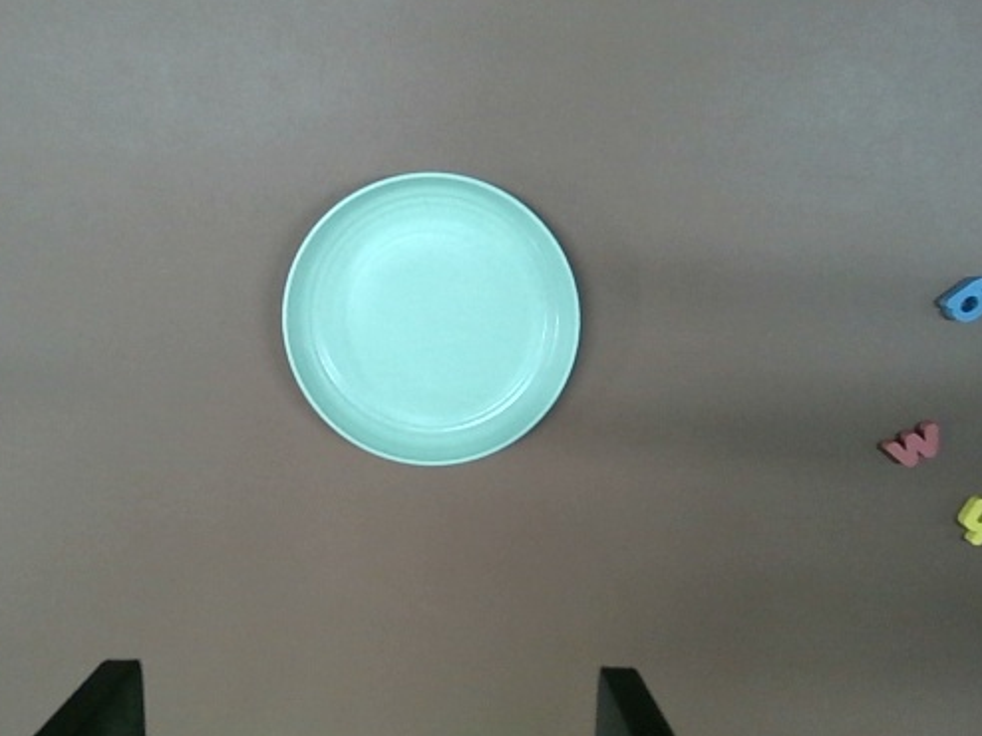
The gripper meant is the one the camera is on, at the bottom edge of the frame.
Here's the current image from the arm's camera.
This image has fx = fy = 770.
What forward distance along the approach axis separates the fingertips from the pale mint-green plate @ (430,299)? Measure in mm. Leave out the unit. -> 380
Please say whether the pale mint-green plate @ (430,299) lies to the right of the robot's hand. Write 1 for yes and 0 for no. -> 1
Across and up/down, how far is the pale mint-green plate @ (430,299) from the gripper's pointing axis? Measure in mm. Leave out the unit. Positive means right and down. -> (16, -107)
